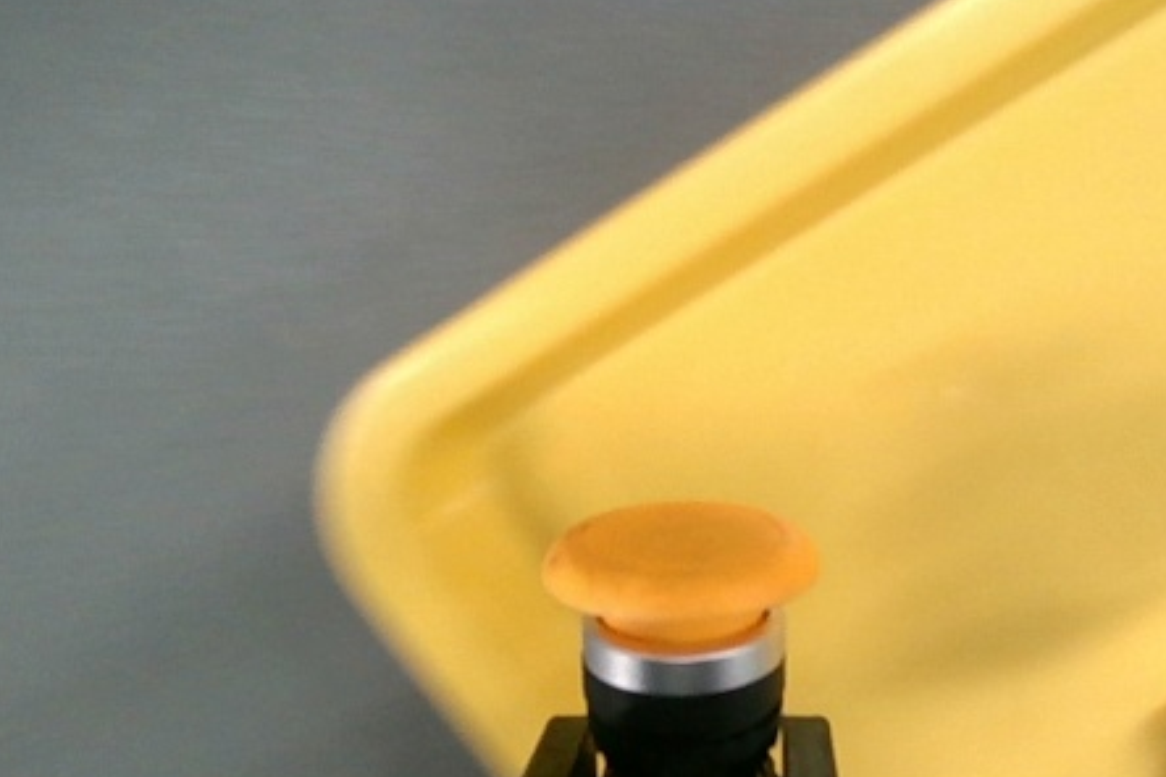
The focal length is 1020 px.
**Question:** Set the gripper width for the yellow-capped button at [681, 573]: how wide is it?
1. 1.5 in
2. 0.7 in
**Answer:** 1

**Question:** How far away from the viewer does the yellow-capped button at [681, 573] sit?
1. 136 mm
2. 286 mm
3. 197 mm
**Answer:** 1

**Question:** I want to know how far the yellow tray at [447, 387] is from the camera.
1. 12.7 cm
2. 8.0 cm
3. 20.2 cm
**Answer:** 3

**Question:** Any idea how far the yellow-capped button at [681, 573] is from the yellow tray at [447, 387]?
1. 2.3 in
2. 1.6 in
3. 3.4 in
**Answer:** 3

